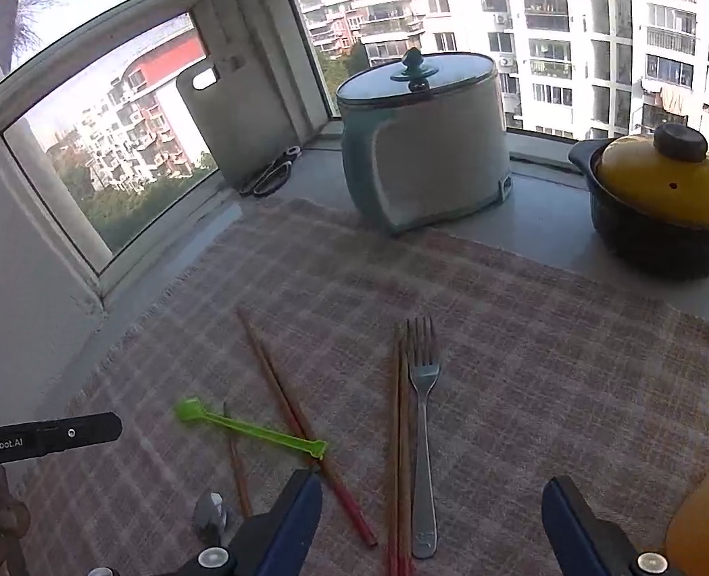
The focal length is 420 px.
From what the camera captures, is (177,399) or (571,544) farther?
(177,399)

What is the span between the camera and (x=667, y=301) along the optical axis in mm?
281

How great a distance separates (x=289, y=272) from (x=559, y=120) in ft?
1.229

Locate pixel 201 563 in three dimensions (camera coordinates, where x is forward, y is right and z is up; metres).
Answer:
(0.066, -0.034, -0.052)

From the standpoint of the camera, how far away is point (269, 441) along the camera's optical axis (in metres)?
0.307

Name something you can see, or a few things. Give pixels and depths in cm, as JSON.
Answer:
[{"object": "yellow lid", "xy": [670, 202], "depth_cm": 24.8}, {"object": "white-and-teal cooker", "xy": [423, 141], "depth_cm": 36.8}, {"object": "fork", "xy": [424, 439], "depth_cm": 26.4}, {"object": "cutting board", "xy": [220, 121], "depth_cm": 62.9}]

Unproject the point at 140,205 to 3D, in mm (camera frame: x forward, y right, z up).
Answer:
(630, -363, 151)

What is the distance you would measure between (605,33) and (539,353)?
36.3 cm

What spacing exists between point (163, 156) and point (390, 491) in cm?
63.3

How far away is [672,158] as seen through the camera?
0.258 m

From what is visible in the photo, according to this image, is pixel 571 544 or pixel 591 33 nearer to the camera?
pixel 571 544

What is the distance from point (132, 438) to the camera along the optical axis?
0.364 meters

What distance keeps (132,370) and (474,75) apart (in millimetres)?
480

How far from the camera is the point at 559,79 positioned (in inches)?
16.24

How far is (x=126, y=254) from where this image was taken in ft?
2.017

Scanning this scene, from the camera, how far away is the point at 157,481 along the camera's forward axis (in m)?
0.317

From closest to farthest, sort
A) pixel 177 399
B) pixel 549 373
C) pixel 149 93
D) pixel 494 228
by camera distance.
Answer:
pixel 549 373 → pixel 177 399 → pixel 494 228 → pixel 149 93

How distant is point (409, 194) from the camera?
40.3 centimetres
